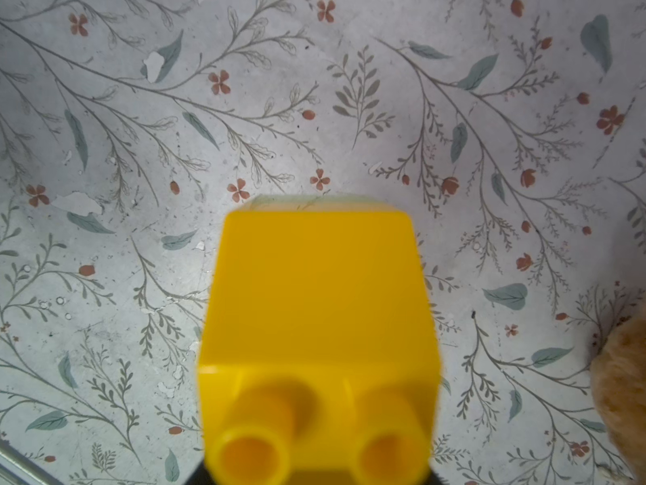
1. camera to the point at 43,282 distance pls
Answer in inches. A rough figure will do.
7 inches
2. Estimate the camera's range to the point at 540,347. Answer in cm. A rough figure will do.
22 centimetres
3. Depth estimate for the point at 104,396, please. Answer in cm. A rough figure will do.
20 centimetres
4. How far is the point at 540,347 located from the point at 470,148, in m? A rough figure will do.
0.15 metres
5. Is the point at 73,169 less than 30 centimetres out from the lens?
yes
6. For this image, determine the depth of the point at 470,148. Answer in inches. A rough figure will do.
7 inches
